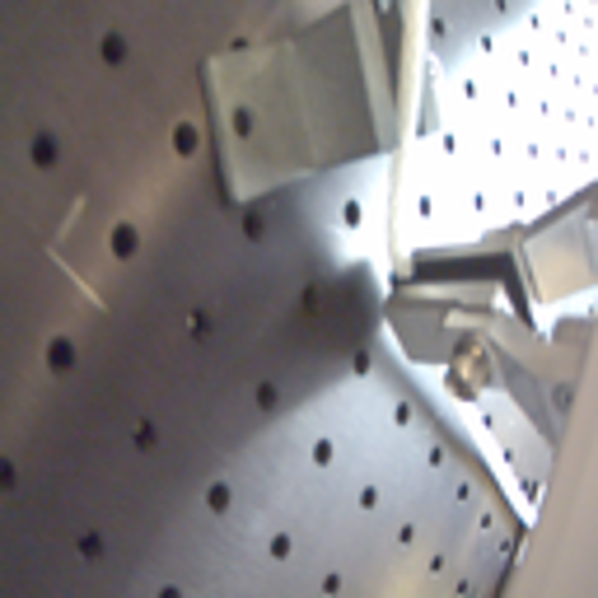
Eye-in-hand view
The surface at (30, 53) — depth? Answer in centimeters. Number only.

9.3

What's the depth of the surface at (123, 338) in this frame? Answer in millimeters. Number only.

109

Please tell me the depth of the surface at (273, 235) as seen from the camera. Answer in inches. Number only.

5.2

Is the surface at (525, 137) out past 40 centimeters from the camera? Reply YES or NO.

NO

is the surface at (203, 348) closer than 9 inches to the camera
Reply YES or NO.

YES

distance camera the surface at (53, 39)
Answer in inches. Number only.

3.8

